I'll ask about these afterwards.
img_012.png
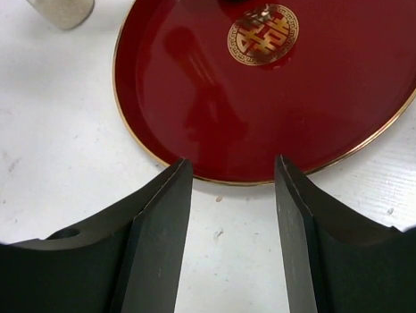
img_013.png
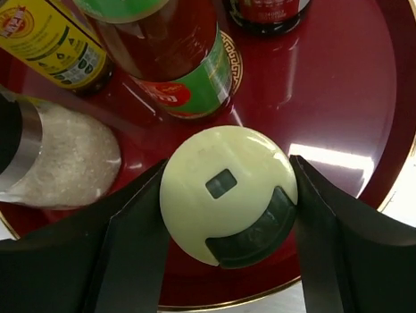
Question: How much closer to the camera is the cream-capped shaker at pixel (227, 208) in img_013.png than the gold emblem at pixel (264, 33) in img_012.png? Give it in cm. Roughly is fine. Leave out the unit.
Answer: 21

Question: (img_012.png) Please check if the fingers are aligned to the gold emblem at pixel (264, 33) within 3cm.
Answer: No

